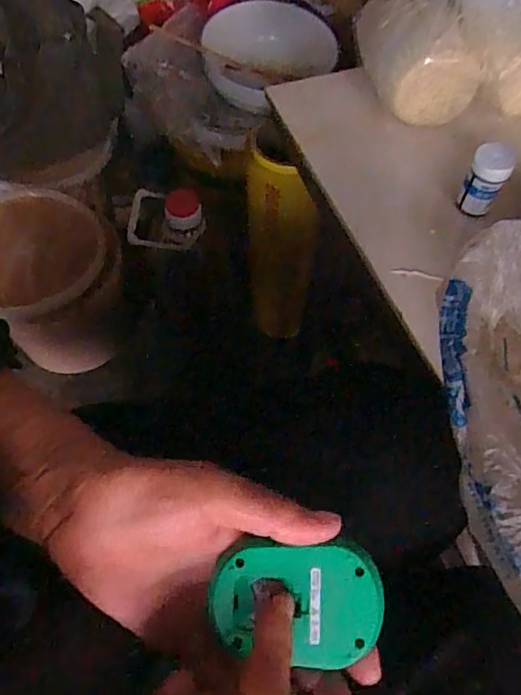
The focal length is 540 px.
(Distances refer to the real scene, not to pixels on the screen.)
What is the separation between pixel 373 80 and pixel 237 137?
270mm

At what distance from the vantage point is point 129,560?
0.799ft

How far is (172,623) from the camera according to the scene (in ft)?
0.847

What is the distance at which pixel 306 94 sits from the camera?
50.1 cm

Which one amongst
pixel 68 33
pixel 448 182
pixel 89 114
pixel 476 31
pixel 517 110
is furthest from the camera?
pixel 89 114

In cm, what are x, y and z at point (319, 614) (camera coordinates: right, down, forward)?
(2.5, 11.2, 23.0)

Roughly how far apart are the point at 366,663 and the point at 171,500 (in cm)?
10.9

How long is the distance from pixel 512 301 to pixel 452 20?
10.89 inches

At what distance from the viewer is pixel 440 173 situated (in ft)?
1.759

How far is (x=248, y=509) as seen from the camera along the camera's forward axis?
0.235 metres

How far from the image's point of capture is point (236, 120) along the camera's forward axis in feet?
2.302

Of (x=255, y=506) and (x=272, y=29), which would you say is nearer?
(x=255, y=506)

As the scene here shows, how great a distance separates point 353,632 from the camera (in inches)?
9.02

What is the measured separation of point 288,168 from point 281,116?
7.5 centimetres

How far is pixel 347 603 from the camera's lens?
0.231 meters

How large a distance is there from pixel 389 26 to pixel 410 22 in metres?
0.018

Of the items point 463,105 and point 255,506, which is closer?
point 255,506

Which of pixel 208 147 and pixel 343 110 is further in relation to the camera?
pixel 208 147

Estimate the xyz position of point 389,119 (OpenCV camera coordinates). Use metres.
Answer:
(0.121, -0.213, 0.491)

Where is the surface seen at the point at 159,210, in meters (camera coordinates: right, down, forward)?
(-0.130, -0.178, 0.699)

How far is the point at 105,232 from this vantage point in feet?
2.529

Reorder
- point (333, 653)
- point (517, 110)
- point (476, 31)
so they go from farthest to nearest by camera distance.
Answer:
point (517, 110), point (476, 31), point (333, 653)
